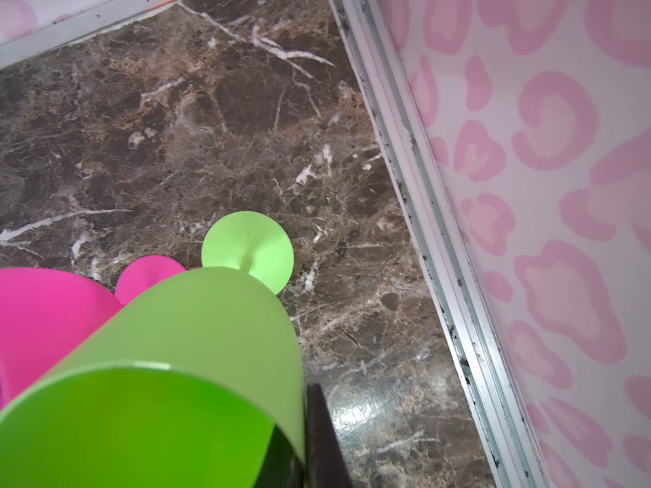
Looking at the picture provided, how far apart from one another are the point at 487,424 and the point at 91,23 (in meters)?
0.537

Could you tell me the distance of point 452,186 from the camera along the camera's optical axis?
0.311 m

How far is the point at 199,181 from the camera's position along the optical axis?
24.3cm

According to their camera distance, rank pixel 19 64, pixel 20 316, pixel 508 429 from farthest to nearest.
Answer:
pixel 508 429, pixel 19 64, pixel 20 316

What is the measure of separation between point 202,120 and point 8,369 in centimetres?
22.0

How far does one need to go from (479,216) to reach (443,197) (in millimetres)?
43

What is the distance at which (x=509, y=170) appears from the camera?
0.781ft

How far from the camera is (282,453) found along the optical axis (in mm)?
62

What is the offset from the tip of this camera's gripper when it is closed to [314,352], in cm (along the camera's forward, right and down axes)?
(16.2, -0.2, 4.4)

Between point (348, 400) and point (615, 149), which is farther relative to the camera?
point (348, 400)

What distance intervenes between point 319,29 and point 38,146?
279mm

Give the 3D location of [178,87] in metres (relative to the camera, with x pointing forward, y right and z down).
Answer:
(0.241, -0.137, -0.136)

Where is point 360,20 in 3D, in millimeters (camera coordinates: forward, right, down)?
(275, 33, -206)

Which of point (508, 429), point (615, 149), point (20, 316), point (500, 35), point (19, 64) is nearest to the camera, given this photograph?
point (20, 316)

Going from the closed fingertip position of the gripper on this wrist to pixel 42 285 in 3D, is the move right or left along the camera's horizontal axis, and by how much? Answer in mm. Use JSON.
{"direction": "left", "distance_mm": 115}

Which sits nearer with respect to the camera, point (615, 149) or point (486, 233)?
point (615, 149)

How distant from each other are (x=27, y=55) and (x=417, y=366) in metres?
0.454

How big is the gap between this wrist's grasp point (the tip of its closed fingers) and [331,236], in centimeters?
17.3

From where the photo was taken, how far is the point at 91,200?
233 mm

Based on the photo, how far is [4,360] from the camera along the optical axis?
0.079m

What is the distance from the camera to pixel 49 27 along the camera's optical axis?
9.20 inches

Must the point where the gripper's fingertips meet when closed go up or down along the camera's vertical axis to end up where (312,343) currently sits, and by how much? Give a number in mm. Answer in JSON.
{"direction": "down", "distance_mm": 37}

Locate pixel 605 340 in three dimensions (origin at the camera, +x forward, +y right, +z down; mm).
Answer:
(216, 200, 66)

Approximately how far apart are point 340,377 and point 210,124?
0.827 feet

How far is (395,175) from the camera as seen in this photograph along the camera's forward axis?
0.953 feet

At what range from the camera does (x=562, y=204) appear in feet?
0.682

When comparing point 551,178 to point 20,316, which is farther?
point 551,178
